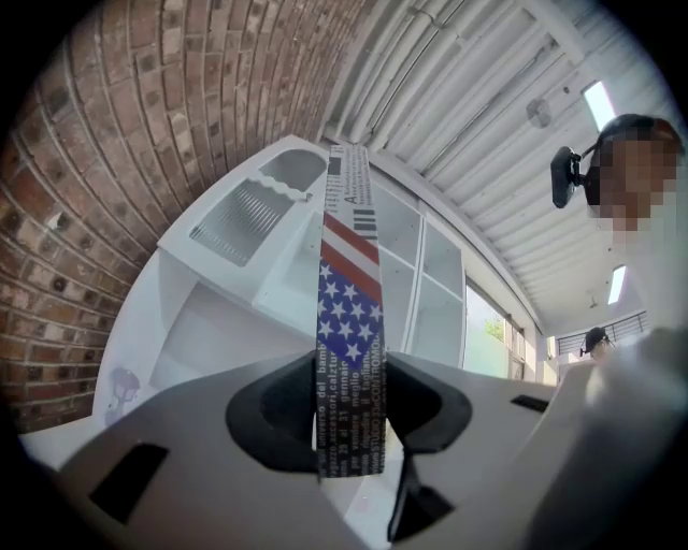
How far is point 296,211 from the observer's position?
41.7 centimetres

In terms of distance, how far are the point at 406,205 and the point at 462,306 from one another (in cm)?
49.8

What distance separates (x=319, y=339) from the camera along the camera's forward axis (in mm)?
94

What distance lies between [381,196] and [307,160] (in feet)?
1.12

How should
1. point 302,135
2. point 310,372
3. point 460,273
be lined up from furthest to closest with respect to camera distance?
point 302,135
point 460,273
point 310,372

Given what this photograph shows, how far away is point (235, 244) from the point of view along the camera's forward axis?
0.36m

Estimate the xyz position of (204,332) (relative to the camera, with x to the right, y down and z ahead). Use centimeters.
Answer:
(-51.3, 21.6, 46.3)

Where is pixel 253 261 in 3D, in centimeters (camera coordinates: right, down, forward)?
(-20.3, -2.6, 32.8)

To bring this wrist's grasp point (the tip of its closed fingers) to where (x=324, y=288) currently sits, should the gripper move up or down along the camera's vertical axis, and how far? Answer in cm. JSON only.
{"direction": "up", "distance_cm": 4.4}

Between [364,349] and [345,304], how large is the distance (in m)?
0.03

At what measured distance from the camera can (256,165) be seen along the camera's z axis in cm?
42.6

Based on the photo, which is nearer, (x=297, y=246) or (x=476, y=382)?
(x=476, y=382)

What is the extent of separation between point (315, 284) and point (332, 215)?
1.779 ft

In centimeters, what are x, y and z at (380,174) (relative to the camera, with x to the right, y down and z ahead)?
(31.6, -90.7, 133.0)

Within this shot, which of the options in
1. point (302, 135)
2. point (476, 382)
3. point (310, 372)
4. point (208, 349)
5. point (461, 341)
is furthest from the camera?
point (302, 135)

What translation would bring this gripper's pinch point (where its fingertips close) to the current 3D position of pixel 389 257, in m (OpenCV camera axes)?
(0.139, -0.108, 0.417)

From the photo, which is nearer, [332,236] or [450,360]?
[332,236]

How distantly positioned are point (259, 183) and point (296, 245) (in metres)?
0.22

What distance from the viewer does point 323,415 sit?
7.8cm

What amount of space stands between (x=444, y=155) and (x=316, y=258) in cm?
149.8

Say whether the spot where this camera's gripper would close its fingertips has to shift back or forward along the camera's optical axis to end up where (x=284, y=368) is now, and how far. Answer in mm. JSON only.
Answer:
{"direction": "back", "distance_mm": 34}

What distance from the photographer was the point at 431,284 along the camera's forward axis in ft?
1.86

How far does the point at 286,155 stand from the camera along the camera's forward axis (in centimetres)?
51.0

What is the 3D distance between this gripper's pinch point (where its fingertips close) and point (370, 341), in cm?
2.1

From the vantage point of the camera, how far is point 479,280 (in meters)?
1.89

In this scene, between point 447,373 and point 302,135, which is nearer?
point 447,373

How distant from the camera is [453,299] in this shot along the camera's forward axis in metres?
0.60
